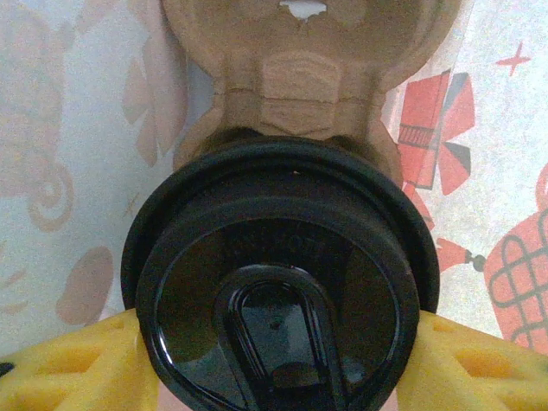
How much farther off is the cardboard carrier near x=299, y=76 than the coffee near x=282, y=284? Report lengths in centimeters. 5.0
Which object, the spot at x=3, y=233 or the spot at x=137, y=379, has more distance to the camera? spot at x=137, y=379
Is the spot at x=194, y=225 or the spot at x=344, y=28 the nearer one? spot at x=194, y=225
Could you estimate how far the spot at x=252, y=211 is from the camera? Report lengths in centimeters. 7.0
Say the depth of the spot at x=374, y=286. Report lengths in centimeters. 7.7
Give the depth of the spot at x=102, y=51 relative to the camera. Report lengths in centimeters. 8.6
